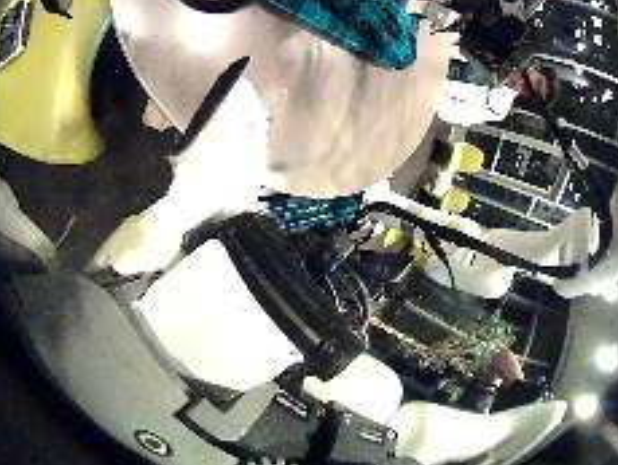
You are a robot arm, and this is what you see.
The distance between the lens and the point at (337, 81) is 0.235 m.
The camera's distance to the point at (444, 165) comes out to 2.558 m.
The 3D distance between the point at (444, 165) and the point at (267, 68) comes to 3.253 m.
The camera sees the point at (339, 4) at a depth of 0.132 m.
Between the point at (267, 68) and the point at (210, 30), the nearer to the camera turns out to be the point at (210, 30).
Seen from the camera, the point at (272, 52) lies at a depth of 0.162 m.
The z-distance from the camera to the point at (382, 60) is 0.246 m.
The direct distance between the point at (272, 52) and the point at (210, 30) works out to 0.074 m.
